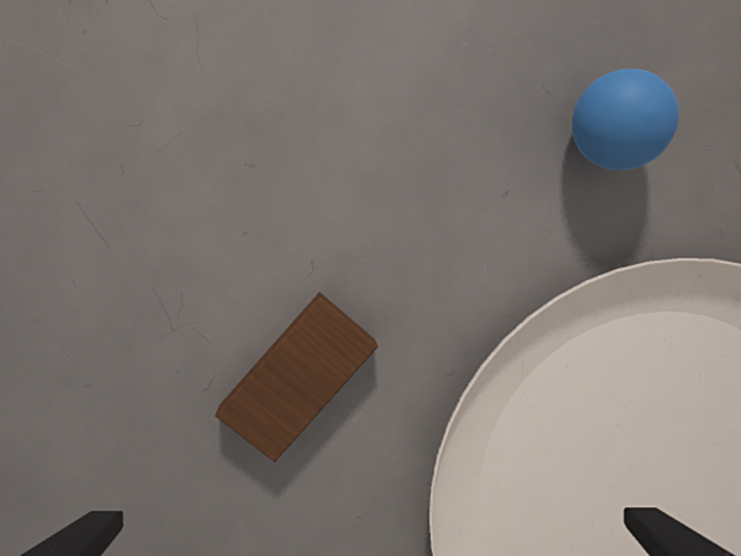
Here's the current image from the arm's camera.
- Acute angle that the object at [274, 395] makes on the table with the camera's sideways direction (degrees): 48
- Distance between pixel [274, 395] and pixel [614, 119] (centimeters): 18.5
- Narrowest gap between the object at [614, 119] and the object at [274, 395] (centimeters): 12.5
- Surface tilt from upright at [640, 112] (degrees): 78
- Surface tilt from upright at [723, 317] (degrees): 78
